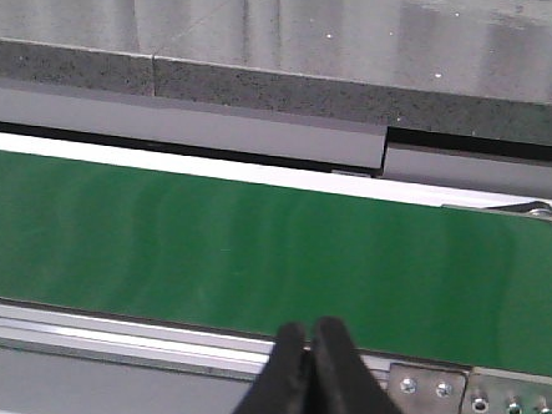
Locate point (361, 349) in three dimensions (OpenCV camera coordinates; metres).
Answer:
(0.039, 0.064, 0.276)

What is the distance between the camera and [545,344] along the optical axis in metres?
0.28

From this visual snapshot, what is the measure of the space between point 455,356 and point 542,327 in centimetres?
5.6

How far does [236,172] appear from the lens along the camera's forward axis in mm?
585

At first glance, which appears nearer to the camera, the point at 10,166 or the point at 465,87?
the point at 10,166

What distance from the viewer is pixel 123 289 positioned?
30.3 cm

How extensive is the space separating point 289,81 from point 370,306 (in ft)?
0.99

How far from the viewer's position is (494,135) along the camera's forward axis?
0.55m

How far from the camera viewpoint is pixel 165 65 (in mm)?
565

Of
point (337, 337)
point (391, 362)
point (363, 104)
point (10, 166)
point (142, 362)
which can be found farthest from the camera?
point (363, 104)

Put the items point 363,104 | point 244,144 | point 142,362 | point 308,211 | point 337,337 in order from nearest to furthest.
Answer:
point 337,337 → point 142,362 → point 308,211 → point 363,104 → point 244,144

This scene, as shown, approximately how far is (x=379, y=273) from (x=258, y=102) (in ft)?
0.93

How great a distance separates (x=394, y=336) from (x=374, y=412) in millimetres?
211

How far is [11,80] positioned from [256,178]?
25.4 cm

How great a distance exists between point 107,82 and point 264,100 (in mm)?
148

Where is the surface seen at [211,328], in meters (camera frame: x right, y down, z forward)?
(-0.029, 0.056, 0.283)

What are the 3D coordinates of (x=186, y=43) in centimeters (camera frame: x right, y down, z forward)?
(-8.9, -16.2, 61.3)

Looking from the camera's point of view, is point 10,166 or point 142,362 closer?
point 142,362

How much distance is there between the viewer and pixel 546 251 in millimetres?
361

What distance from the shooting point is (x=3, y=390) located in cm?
33.7

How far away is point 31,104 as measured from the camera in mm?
617

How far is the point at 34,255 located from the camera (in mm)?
325

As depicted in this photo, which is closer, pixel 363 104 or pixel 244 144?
pixel 363 104
